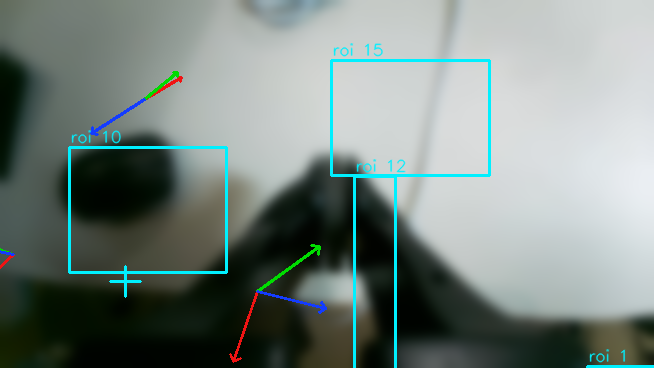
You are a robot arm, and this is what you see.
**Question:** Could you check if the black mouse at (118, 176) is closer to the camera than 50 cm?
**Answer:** Yes

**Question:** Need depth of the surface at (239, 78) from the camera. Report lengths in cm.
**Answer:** 24.3 cm

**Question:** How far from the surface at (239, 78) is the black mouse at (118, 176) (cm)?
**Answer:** 12.9 cm

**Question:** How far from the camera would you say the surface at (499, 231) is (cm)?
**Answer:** 18.2 cm

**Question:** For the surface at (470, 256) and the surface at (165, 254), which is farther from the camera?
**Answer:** The surface at (165, 254)

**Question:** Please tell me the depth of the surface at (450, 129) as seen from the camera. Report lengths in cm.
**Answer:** 19.3 cm

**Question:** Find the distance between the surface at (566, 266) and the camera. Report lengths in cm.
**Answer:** 17.1 cm

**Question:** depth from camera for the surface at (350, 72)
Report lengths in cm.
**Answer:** 21.4 cm

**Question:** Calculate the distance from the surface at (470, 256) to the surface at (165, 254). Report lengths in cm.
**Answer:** 26.2 cm

